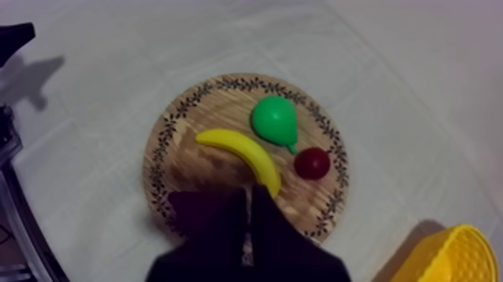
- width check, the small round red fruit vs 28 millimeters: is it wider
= Yep.
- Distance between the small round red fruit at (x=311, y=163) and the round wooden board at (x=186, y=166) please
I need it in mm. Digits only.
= 178
